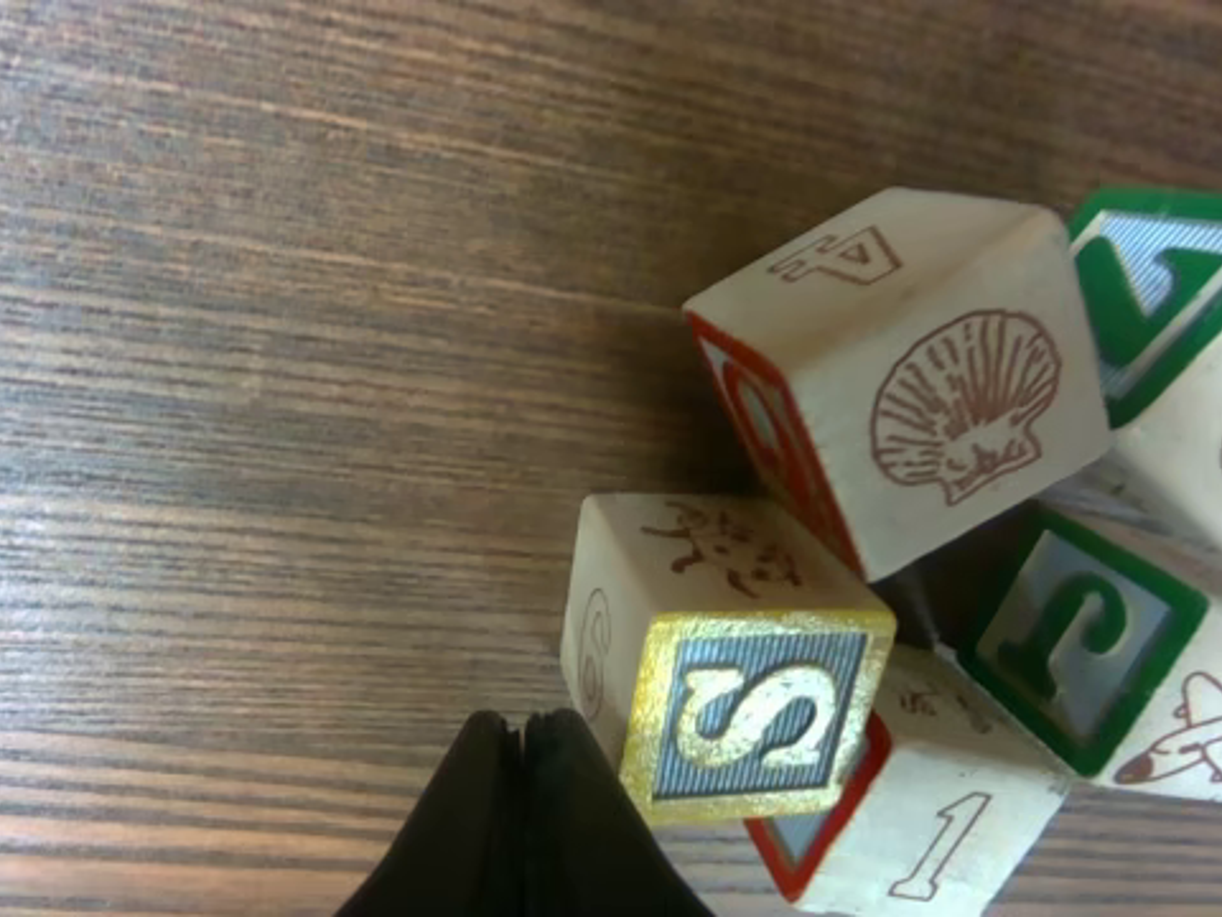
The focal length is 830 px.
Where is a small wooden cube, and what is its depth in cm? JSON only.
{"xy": [724, 625], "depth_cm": 8.8}
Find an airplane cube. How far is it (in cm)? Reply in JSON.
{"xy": [1149, 658], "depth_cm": 10.5}
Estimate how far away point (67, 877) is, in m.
0.124
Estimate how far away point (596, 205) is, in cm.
9.9
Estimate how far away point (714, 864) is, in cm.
14.6
